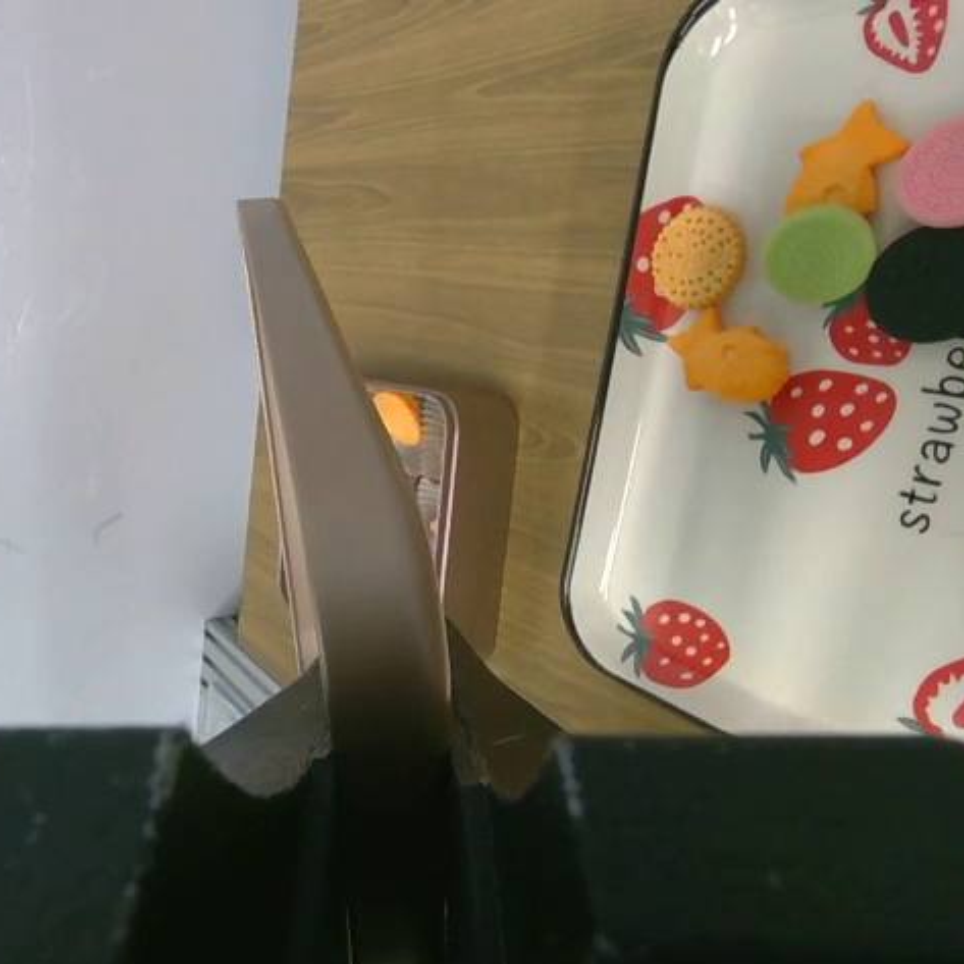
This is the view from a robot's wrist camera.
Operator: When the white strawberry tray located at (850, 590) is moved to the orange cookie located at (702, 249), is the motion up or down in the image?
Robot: Up
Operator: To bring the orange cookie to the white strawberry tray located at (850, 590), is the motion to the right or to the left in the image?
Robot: Right
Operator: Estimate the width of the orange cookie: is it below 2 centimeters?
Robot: No
